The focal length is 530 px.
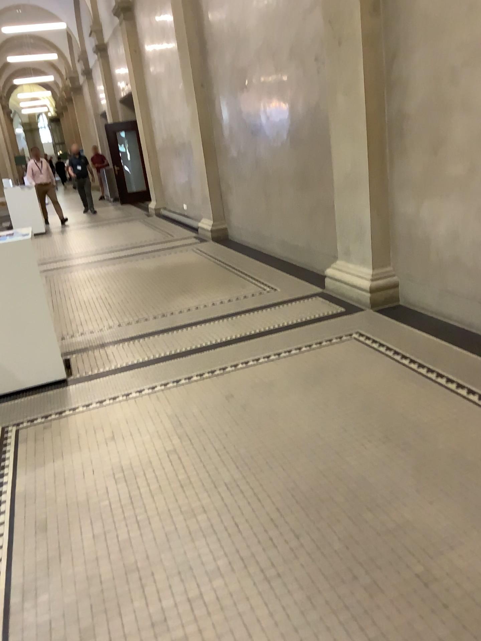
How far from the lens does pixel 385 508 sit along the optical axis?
2076 mm

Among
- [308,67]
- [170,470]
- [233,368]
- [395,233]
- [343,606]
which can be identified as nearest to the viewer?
[343,606]

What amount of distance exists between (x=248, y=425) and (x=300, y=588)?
1102 millimetres

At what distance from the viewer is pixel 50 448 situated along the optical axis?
112 inches

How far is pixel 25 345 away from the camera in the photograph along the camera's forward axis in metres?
3.48

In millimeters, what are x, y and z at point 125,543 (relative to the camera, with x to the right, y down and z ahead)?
(-451, 872, 2072)

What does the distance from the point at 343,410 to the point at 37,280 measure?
2083 millimetres

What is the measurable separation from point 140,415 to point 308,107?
3092 mm

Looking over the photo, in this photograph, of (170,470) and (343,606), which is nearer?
(343,606)

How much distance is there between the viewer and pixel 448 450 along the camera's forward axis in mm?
2375

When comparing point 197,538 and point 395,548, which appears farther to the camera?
point 197,538

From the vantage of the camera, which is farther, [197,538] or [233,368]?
[233,368]

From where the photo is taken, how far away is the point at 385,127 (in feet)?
13.0

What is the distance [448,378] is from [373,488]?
1100mm

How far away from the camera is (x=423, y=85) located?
3.47 metres

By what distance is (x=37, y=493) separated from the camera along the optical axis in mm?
2457

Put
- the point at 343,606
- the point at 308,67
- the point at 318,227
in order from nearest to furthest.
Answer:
1. the point at 343,606
2. the point at 308,67
3. the point at 318,227

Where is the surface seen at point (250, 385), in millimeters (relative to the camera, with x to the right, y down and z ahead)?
(55, 410, 3264)

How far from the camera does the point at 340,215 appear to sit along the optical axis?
449 centimetres

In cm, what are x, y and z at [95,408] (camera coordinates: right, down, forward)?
(-89, 54, 324)

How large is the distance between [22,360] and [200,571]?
2149 millimetres

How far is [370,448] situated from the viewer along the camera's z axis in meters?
2.46

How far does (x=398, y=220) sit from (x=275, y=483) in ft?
8.39
